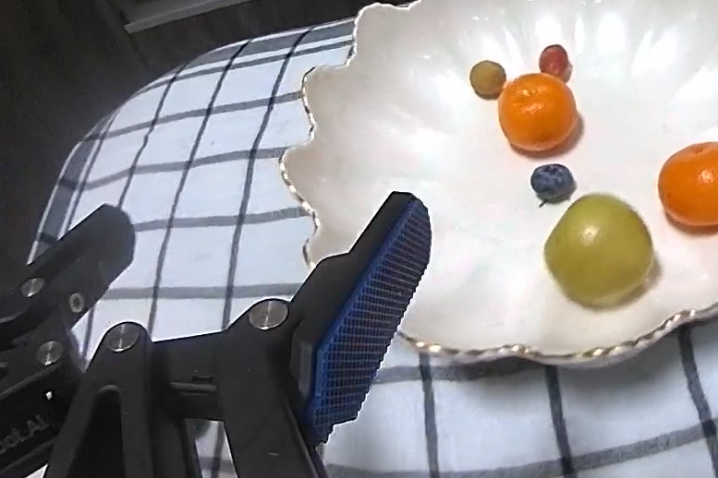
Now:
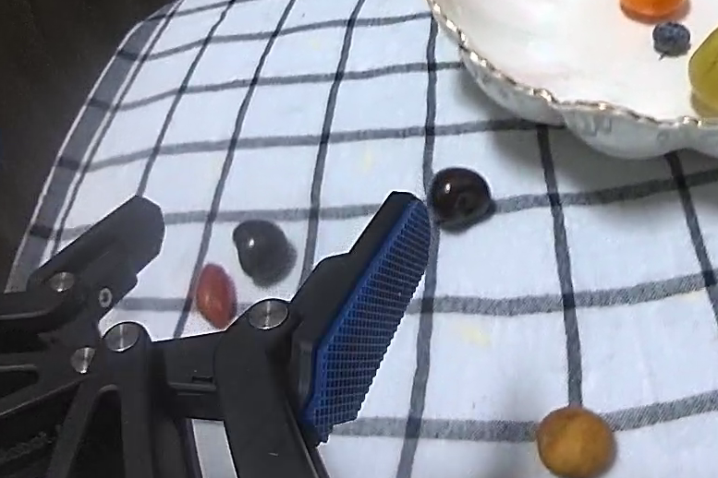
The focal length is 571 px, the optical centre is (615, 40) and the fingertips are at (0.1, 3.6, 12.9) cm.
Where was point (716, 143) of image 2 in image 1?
[566, 361]
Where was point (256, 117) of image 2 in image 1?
[173, 264]
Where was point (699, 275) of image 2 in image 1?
[558, 462]
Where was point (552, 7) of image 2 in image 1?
[436, 136]
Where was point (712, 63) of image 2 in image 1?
[567, 252]
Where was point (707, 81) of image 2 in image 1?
[563, 271]
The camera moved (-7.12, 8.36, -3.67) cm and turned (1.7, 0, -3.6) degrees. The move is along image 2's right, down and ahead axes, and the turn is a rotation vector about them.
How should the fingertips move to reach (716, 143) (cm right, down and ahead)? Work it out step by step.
Same point in image 1: (566, 361)
Lens distortion: too large to triangulate
Estimated depth ≈ 22.6 cm
Right of the camera ≈ 4.1 cm
Down from the camera ≈ 4.2 cm
Offset = (right, down, depth) - fingertips = (4.1, 4.2, 22.6) - (0.1, 3.6, 12.9) = (4.0, 0.6, 9.7) cm
Would the fingertips close on that exact spot? no
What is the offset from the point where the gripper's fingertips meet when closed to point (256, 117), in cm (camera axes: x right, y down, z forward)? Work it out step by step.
Same point in image 1: (173, 264)
Lens distortion: too large to triangulate
Estimated depth ≈ 28.8 cm
Right of the camera ≈ -21.4 cm
Down from the camera ≈ 4.6 cm
Offset = (right, down, depth) - fingertips = (-21.4, 4.6, 28.8) - (0.1, 3.6, 12.9) = (-21.5, 1.0, 15.9) cm
Would the fingertips close on that exact spot? no
